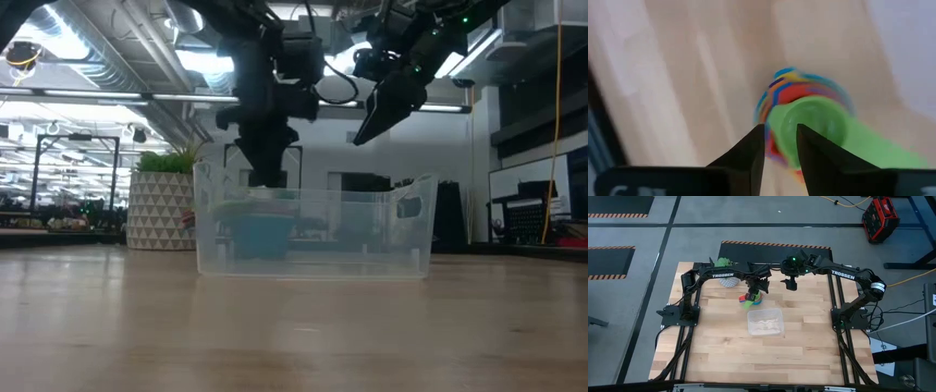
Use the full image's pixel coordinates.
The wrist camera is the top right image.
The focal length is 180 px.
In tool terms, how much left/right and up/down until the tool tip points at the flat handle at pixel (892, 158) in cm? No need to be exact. Right: 13 centimeters, down: 7 centimeters.
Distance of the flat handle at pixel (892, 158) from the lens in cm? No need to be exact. 19 centimeters.
